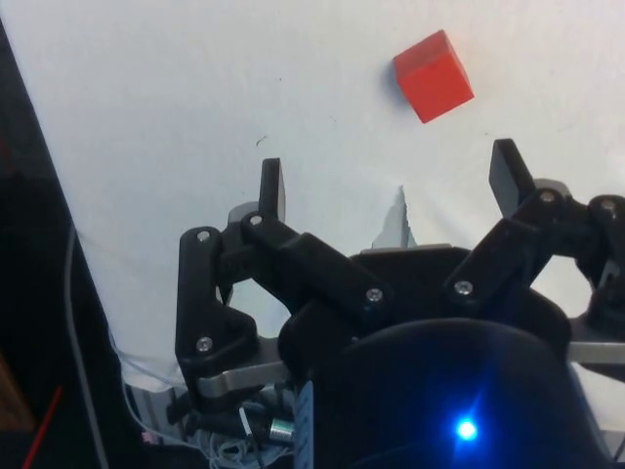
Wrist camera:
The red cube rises 52 mm from the tabletop.
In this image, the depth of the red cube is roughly 498 mm.
